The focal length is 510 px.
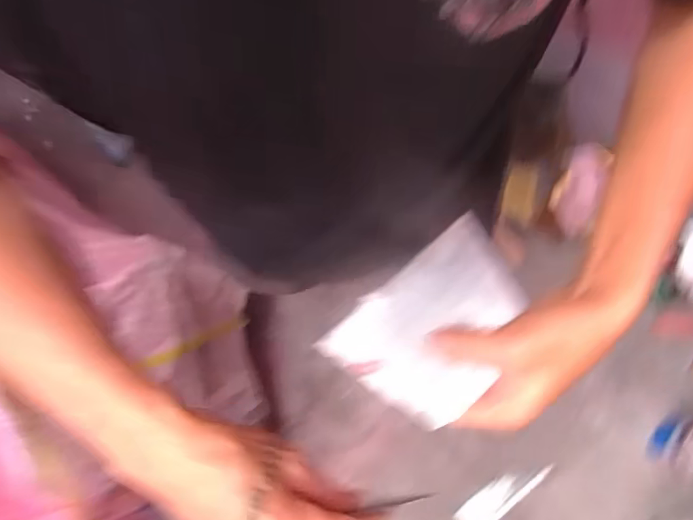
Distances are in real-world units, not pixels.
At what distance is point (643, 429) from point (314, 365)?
35.80 inches

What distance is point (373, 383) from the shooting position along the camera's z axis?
331mm

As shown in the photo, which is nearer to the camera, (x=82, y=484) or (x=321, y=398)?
(x=82, y=484)

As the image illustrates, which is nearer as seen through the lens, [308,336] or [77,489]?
[77,489]

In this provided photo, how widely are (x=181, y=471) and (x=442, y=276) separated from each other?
203 millimetres

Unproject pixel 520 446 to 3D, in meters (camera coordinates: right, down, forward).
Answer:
(0.469, 0.506, 1.265)

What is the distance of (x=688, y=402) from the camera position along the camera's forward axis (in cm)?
115.1

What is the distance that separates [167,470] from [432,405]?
6.43 inches

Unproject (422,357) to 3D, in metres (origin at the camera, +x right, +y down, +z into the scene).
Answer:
(0.052, 0.067, 0.334)

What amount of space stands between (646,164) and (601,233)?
0.055m

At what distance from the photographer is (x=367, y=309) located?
354 millimetres

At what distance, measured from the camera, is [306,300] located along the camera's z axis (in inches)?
56.35

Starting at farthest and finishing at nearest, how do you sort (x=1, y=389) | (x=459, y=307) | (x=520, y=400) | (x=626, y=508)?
(x=626, y=508) > (x=1, y=389) > (x=459, y=307) > (x=520, y=400)

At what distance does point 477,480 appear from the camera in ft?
4.114

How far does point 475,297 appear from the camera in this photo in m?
0.337

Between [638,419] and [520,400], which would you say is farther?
[638,419]

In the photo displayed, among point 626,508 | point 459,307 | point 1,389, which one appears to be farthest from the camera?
point 626,508

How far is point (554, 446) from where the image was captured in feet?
4.099

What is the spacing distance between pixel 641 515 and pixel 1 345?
1.376m

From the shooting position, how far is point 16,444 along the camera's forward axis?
65.3cm

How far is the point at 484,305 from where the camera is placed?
33.2cm

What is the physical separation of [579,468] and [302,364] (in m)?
0.815

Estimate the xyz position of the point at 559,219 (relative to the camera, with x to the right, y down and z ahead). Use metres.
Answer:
(0.532, -0.098, 1.214)
